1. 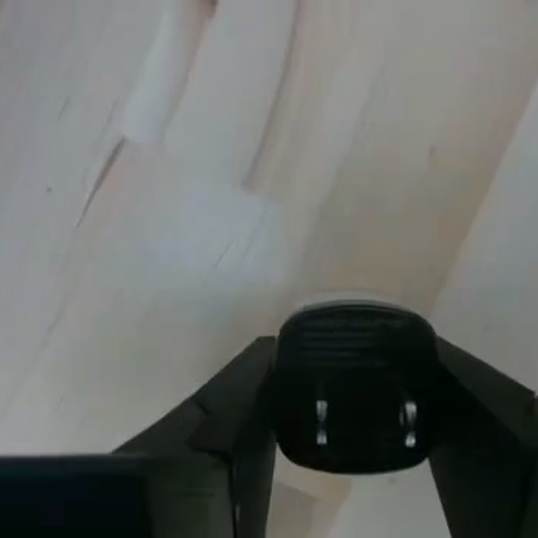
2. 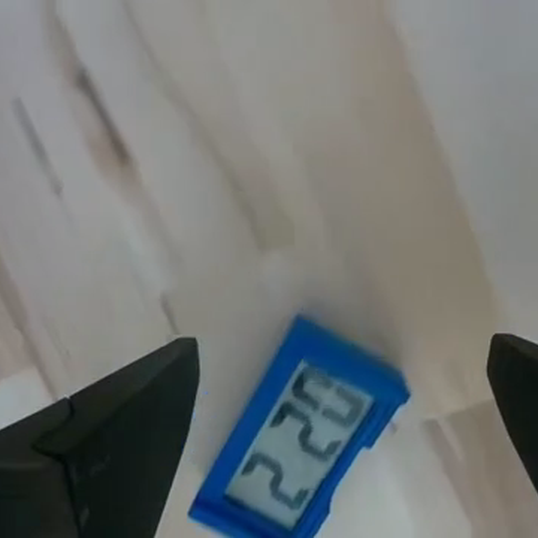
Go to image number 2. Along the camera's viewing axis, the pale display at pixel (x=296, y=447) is 132 mm out.
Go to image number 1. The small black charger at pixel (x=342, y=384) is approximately 30 mm in width.
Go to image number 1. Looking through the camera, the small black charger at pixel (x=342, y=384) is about 83 mm away.
